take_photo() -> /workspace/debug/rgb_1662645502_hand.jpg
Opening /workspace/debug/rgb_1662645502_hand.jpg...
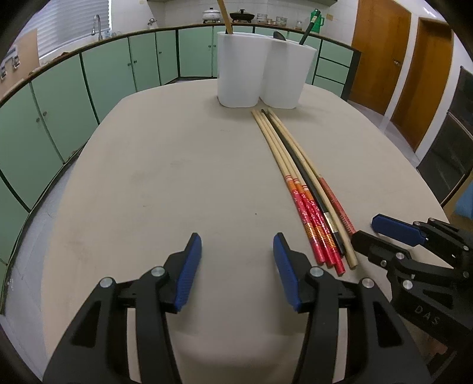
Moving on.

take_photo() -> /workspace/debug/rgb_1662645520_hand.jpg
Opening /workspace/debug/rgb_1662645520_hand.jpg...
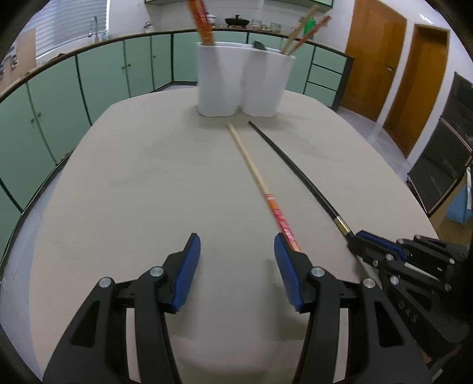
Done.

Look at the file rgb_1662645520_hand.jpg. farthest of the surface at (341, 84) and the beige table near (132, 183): the surface at (341, 84)
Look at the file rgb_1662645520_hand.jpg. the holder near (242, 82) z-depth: 9.3 inches
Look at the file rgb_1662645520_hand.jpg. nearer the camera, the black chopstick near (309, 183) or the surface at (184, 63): the black chopstick near (309, 183)
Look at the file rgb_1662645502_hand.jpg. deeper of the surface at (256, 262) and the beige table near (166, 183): the beige table near (166, 183)
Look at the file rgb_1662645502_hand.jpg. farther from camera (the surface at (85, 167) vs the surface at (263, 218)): the surface at (85, 167)
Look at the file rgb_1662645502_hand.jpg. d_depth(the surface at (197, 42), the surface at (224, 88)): 49.9 inches
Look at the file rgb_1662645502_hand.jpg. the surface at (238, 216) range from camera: 5.5 inches
